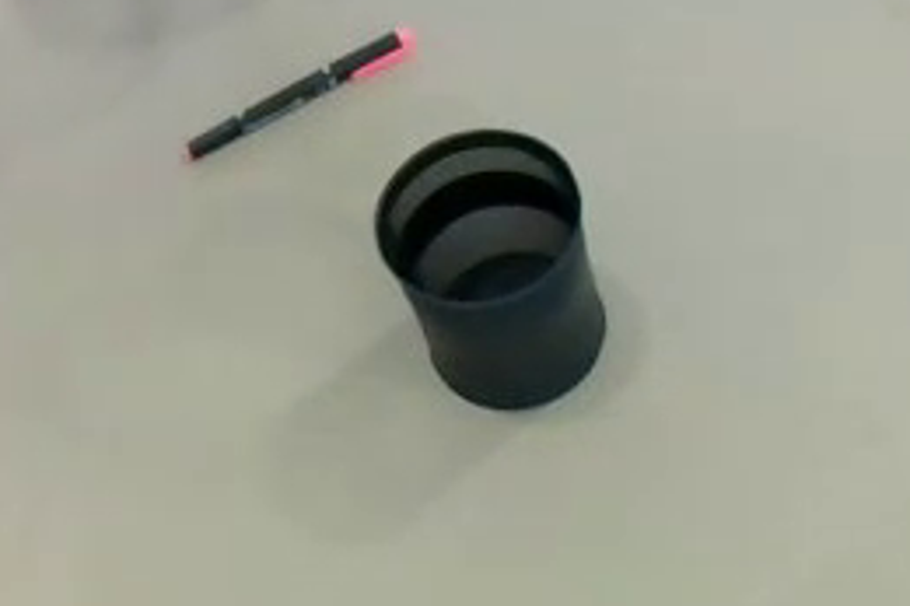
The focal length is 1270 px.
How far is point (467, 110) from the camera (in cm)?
64.2
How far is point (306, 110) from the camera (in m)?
0.66
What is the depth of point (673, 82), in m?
0.63
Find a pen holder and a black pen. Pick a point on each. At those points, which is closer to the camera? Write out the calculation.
Pen holder: at (481, 218), depth ≈ 55.3 cm
Black pen: at (386, 50), depth ≈ 66.0 cm
Depths: 55.3 < 66.0
Closer to the camera: pen holder
